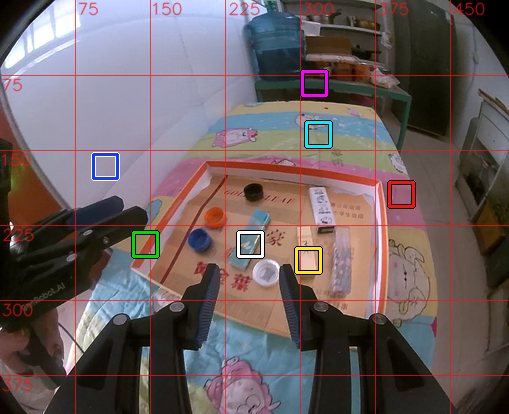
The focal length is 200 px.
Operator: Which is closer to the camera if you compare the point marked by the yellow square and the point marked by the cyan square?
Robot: the point marked by the yellow square
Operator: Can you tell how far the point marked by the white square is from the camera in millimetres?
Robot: approx. 238 mm
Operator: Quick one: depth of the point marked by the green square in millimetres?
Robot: approx. 244 mm
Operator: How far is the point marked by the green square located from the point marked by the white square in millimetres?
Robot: approx. 146 mm
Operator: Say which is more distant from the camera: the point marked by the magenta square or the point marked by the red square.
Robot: the point marked by the magenta square
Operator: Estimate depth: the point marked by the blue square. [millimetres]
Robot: approx. 266 mm
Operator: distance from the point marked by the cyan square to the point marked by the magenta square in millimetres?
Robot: approx. 579 mm
